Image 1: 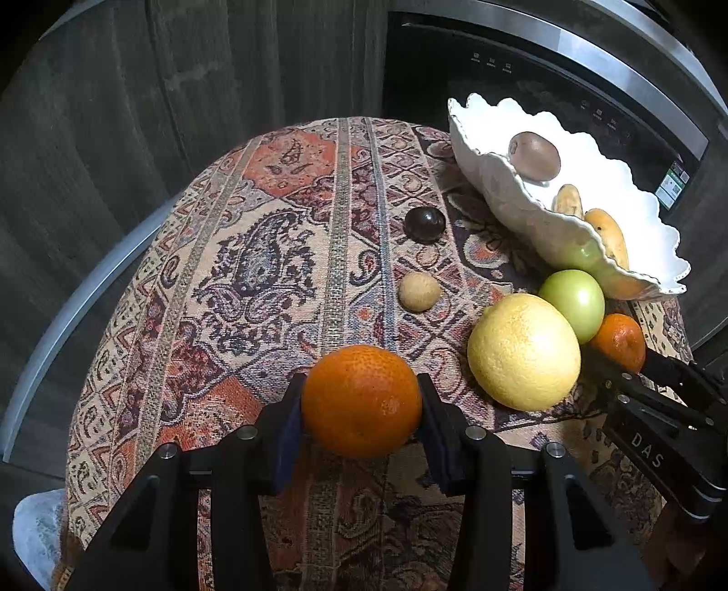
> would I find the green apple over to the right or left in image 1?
right
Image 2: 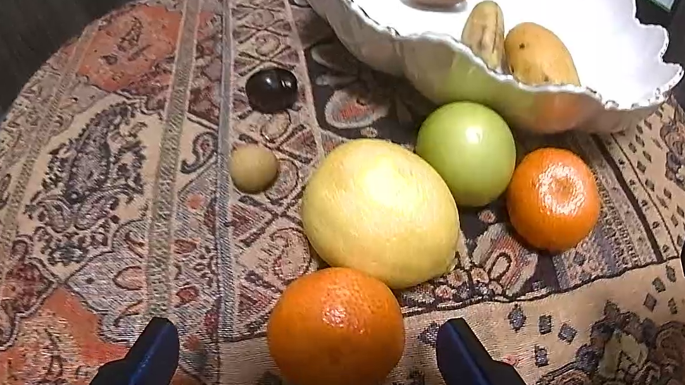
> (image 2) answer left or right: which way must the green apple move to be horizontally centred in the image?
left
